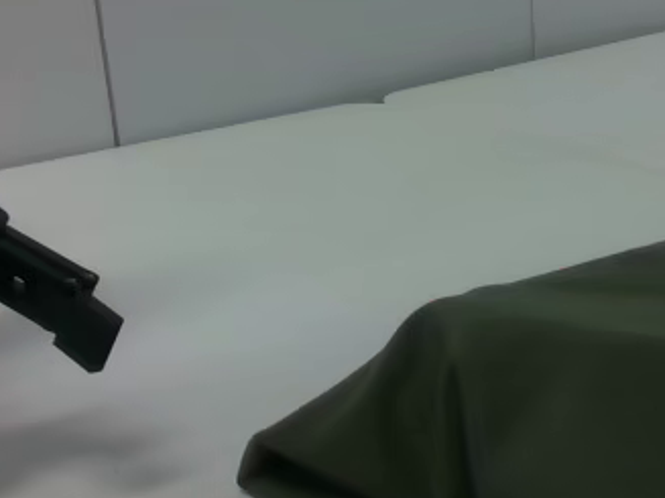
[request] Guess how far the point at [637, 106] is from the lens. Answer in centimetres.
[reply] 86.2 centimetres.
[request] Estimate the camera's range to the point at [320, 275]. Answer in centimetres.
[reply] Roughly 59.3 centimetres.
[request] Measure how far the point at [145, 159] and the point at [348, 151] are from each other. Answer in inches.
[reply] It's about 5.6 inches.
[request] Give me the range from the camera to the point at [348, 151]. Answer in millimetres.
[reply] About 816 millimetres.
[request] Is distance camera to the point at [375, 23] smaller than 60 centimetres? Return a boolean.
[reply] false
